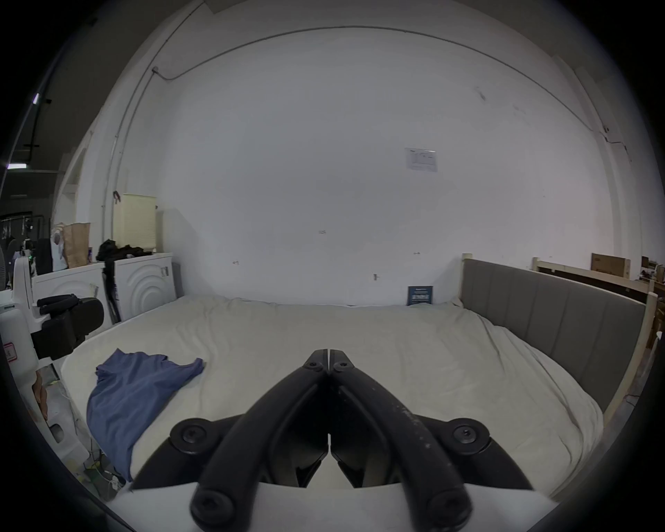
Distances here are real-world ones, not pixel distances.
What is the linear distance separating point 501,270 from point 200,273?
196.7cm

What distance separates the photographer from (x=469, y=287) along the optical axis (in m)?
0.980

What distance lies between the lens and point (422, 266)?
119.2 cm

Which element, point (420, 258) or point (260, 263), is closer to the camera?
point (420, 258)

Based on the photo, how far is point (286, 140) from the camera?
3.828 ft

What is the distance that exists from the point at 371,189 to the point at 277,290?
90.6 cm

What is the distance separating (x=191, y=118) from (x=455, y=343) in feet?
8.487

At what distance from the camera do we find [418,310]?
3.446ft

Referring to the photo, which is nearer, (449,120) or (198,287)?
(449,120)

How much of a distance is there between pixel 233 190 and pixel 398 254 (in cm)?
123.3

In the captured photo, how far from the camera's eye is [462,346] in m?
0.605

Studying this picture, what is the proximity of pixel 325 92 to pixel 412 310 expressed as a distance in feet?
5.343

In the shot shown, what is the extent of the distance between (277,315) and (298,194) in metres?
0.761

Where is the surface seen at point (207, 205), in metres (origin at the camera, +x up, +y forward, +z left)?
(0.473, 1.286, 0.976)

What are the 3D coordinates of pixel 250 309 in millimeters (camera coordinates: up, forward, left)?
(-250, 1067, 479)

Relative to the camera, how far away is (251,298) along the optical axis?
1330 mm

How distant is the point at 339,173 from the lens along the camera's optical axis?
3.843 ft

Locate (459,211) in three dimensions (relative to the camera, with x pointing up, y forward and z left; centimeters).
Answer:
(37.1, 112.1, -85.8)

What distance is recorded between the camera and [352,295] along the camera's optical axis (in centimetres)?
125.7

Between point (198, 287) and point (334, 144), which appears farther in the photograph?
point (198, 287)

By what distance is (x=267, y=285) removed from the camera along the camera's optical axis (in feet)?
4.285
